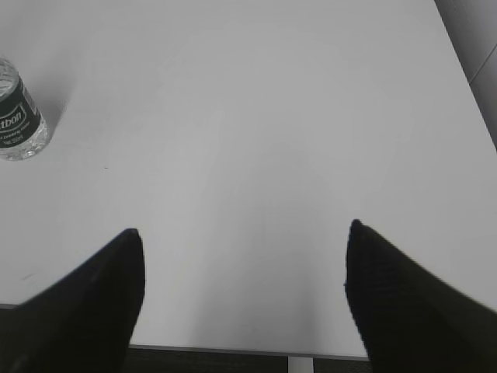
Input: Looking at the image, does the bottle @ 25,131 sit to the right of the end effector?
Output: No.
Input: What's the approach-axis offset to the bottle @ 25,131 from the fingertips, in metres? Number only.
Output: 0.252
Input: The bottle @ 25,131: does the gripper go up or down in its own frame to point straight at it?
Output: down
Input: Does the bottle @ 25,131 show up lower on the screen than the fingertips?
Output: No.
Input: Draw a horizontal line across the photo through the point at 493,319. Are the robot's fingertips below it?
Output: No.
